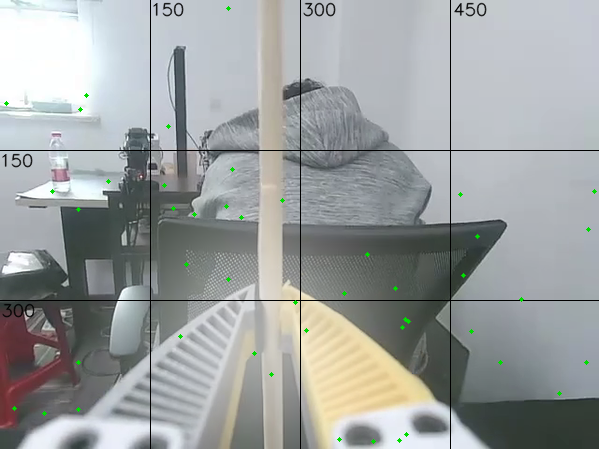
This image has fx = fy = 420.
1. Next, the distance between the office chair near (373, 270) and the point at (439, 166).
932 millimeters
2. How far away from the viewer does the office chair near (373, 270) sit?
535 millimeters
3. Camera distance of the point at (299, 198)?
691 millimeters
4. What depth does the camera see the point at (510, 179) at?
1062 millimeters
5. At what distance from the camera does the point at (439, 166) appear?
1358 millimeters
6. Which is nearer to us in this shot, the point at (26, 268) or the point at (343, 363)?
the point at (343, 363)
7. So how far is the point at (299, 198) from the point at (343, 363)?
600 millimeters
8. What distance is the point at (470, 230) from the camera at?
530 millimeters
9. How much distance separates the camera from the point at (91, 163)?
1809 millimeters
